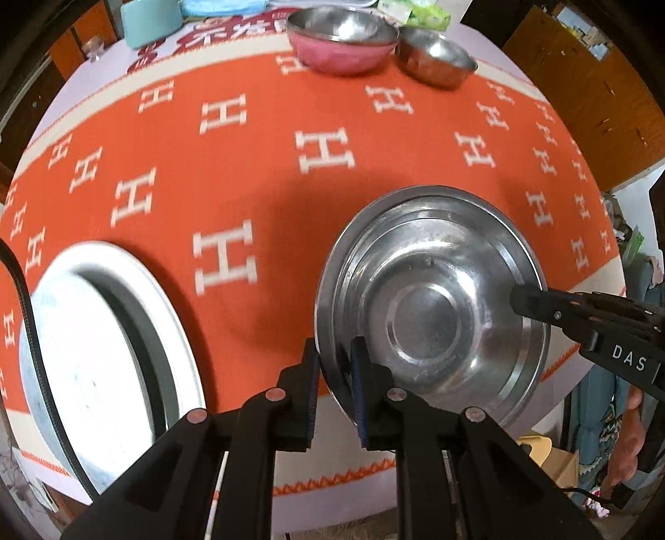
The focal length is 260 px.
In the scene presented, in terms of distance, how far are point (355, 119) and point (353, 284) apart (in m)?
0.167

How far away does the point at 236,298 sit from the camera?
0.527ft

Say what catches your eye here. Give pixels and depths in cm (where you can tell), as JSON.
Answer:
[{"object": "pink bowl", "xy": [336, 54]}, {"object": "steel bowl", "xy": [437, 57]}, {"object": "orange cloth", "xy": [258, 175], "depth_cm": 17.9}, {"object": "pale blue cup", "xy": [152, 20]}, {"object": "white plate", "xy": [124, 332], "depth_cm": 11.7}]

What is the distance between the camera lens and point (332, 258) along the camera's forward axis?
11.7 centimetres

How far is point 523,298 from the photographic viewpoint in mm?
130

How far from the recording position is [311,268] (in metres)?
0.172

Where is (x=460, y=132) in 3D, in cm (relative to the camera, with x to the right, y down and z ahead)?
(14.5, -16.5, 22.3)

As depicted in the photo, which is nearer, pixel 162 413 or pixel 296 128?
pixel 162 413

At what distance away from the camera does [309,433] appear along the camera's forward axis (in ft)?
0.230

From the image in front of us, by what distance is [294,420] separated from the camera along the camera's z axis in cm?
7.1

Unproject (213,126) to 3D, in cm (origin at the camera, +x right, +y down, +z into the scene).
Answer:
(-10.6, -13.9, 18.3)

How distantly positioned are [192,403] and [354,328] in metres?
0.111

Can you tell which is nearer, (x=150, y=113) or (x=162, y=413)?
(x=162, y=413)

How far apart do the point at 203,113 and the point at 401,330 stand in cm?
25.6

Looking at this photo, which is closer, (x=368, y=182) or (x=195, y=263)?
(x=195, y=263)

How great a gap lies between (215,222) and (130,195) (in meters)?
0.094

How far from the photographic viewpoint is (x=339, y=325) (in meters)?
0.120

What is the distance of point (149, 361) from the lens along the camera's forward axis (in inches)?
4.85
